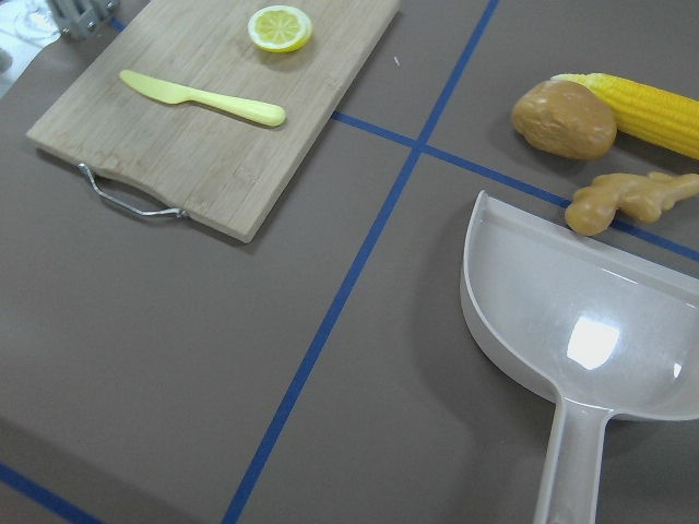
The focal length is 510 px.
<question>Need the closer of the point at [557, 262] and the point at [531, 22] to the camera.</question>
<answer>The point at [557, 262].</answer>
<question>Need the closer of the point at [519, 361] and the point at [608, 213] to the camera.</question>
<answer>The point at [519, 361].</answer>
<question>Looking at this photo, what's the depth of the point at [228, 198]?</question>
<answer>45.0cm.</answer>
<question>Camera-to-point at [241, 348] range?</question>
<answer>41.1cm.</answer>
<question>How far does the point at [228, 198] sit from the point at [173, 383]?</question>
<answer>16.4cm.</answer>
